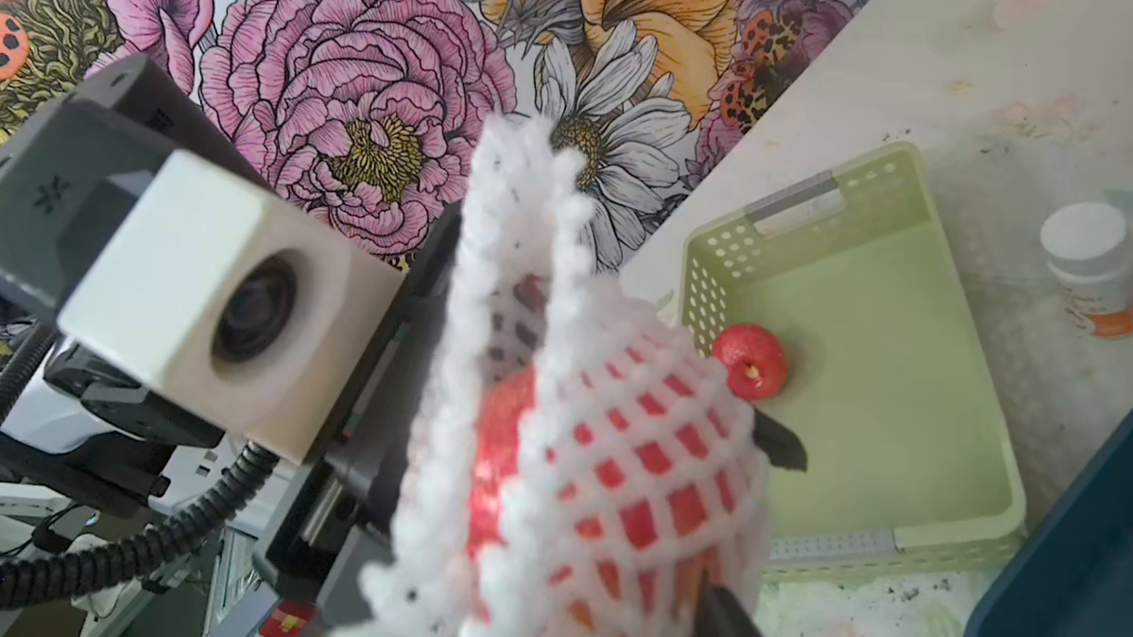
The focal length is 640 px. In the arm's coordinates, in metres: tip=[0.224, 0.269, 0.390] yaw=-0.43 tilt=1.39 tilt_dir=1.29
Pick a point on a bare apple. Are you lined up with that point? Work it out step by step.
Bare apple: pixel (750, 361)
Spot straight below the gripper: (560, 614)
Error right in the image ≈ -0.070 m (measured in the arm's xy plane; from this camera angle, the point appears right of the landing spot)
Error up in the image ≈ 0.300 m
Image right, in the arm's axes = (cos(yaw), sin(yaw)) = (cos(-0.43), sin(-0.43)) = (0.909, -0.417)
Image up, in the arm's axes = (-sin(yaw), cos(yaw)) = (0.417, 0.909)
Move = error right · image right + error up · image up = -0.070 · (0.909, -0.417) + 0.300 · (0.417, 0.909) = (0.061, 0.302) m
New position = tip + move = (0.224, 0.269) + (0.061, 0.302) = (0.285, 0.571) m
Length of the move = √(0.061² + 0.302²) = 0.308 m
Lined up (within 0.02 m)? 0.308 ≥ 0.02, so no
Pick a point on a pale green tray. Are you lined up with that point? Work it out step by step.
Pale green tray: pixel (895, 442)
Spot straight below the gripper: (560, 614)
Error right in the image ≈ -0.001 m
Error up in the image ≈ 0.228 m
Image right, in the arm's axes = (cos(yaw), sin(yaw)) = (cos(-0.43), sin(-0.43)) = (0.909, -0.417)
Image up, in the arm's axes = (-sin(yaw), cos(yaw)) = (0.417, 0.909)
Move = error right · image right + error up · image up = -0.001 · (0.909, -0.417) + 0.228 · (0.417, 0.909) = (0.094, 0.208) m
New position = tip + move = (0.224, 0.269) + (0.094, 0.208) = (0.318, 0.477) m
Length of the move = √(0.094² + 0.208²) = 0.228 m
Lined up (within 0.02 m)? 0.228 ≥ 0.02, so no
